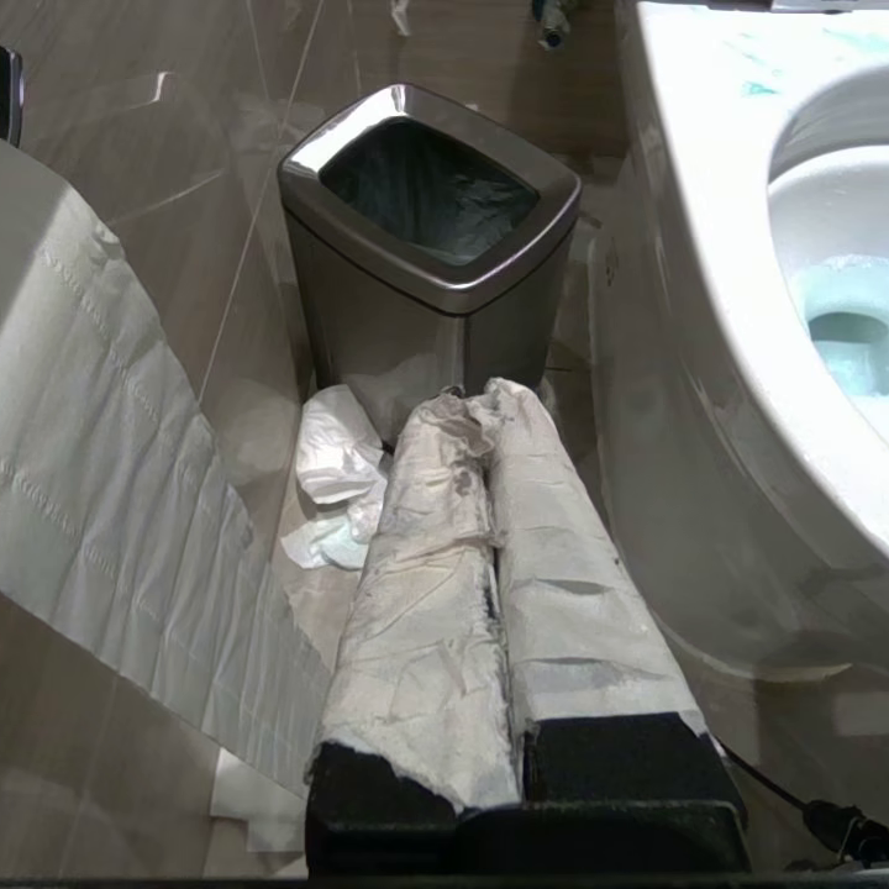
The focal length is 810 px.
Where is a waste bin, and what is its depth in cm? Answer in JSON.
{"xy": [426, 201], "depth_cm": 75.1}
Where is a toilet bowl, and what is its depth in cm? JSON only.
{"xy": [887, 263], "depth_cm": 62.6}
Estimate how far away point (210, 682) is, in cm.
31.8
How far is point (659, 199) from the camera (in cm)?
49.8
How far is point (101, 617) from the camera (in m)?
0.23
